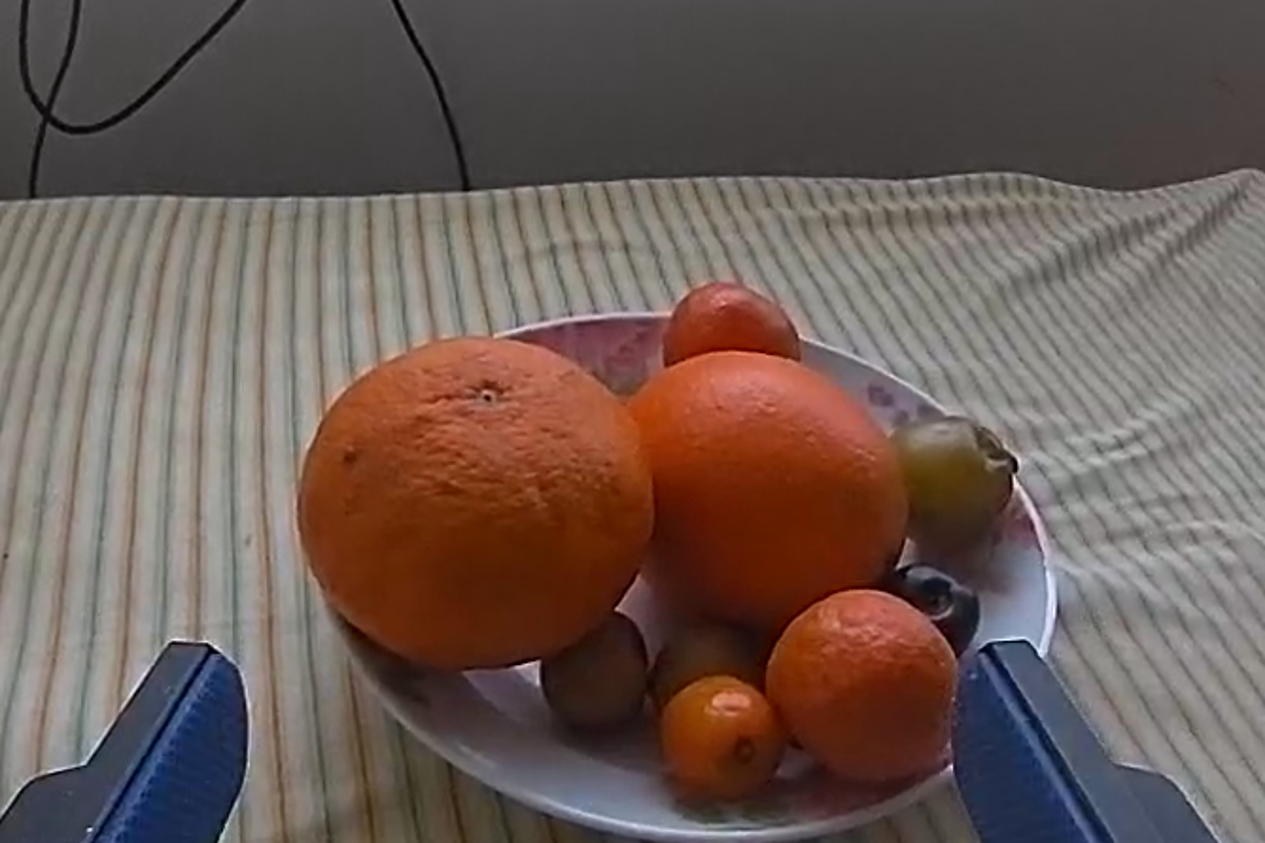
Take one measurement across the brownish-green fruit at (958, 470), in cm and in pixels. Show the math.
Actual size ≈ 3.4 cm
Endpoints: (948, 416), (974, 550)
Size in the image = √((974 − 948)² + (550 − 416)²) = 136 px
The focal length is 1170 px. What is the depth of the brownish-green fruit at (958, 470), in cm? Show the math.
Depth = focal length × actual size / size in the image = 1170 × 3.4 / 136 = 29.2 cm
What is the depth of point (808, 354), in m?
0.337
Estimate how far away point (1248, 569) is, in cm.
31.3
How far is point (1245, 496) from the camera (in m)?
0.347
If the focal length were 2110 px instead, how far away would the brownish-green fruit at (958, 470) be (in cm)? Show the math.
Depth = focal length × actual size / size in the image = 2110 × 3.4 / 136 = 52.8 cm
